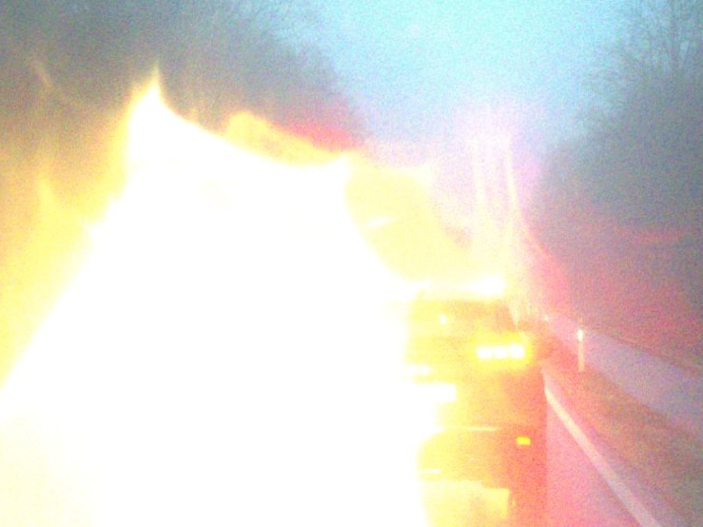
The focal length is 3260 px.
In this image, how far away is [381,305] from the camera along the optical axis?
20888 millimetres

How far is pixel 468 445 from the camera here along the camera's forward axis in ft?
68.4

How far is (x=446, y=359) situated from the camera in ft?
68.4

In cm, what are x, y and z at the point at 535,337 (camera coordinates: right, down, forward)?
(118, 47, 2086)

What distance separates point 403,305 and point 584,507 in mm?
1736

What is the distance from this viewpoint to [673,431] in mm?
20769

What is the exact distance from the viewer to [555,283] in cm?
2099

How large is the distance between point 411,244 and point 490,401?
3.75ft

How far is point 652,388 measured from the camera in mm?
20899

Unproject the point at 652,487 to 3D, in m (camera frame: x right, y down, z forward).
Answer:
(1.92, 1.42, 20.77)

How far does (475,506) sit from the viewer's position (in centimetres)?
2084

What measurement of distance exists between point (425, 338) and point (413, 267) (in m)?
0.48

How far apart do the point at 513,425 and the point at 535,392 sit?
258 millimetres

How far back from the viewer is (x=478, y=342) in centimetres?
2090

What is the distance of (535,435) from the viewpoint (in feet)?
68.5

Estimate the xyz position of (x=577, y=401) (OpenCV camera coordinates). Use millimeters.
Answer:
(1449, 881, 20845)

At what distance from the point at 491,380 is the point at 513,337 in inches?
12.3
